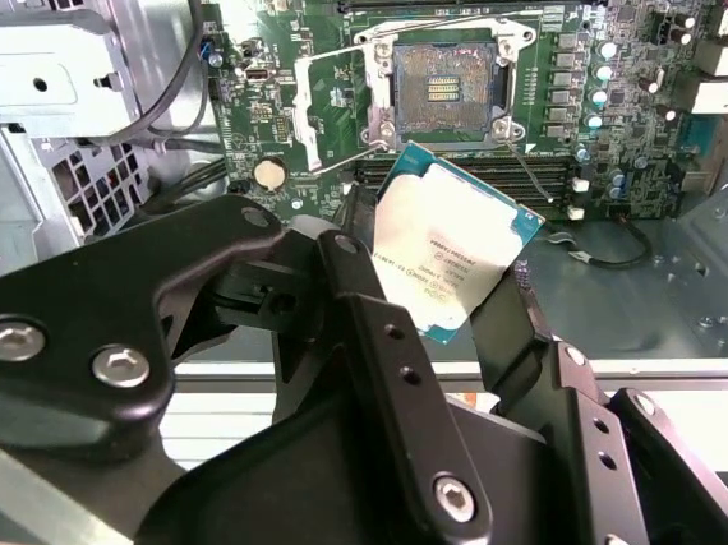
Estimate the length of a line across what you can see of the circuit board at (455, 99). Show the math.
Real size ≈ 29.3 cm
Edge pixels: (212, 99), (720, 99)
Size in the image = 720 - 212 = 508 px
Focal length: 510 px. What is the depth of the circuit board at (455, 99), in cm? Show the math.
Depth = focal length × real size / size in the image = 510 × 29.3 / 508 = 29.4 cm
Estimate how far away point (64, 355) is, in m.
0.06
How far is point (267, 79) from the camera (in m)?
0.30
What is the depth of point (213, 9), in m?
0.28
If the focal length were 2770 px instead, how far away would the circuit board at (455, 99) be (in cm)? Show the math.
Depth = focal length × real size / size in the image = 2770 × 29.3 / 508 = 159.8 cm
